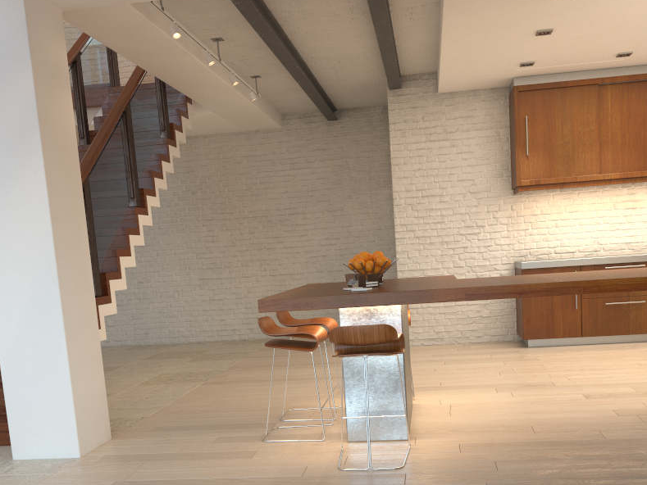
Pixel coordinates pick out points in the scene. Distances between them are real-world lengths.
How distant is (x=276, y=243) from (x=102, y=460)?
6075mm

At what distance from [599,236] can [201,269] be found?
5.32 m

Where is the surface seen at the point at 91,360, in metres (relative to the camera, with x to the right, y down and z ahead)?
(-1.50, 0.76, 4.59)

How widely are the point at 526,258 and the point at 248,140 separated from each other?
13.7 feet

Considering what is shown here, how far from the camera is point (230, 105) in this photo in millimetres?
8411

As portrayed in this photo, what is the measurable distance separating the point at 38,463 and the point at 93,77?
5.23m

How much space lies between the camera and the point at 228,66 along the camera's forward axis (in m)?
6.84

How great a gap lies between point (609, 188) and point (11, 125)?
6128 millimetres

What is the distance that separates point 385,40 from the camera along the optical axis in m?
6.41

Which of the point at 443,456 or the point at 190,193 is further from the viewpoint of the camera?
the point at 190,193

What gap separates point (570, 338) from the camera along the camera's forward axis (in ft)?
24.6

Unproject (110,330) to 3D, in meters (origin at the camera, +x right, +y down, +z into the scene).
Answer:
(-3.11, 1.29, 10.44)

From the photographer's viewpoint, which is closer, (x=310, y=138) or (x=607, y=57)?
(x=607, y=57)

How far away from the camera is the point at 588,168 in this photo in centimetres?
759

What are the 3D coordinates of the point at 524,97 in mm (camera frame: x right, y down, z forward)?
(2083, -1482, 7688)

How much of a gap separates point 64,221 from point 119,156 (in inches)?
87.9

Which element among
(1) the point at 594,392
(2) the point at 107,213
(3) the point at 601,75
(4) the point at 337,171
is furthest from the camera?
(4) the point at 337,171

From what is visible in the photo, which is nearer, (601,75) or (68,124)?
(68,124)

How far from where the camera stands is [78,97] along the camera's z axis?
311 inches

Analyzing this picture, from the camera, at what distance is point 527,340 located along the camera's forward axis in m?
7.58

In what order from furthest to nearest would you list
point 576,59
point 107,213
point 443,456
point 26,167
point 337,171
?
point 337,171 → point 576,59 → point 107,213 → point 26,167 → point 443,456

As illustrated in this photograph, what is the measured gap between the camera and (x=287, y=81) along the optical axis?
8.25 metres

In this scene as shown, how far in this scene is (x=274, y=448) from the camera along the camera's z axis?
4186 millimetres
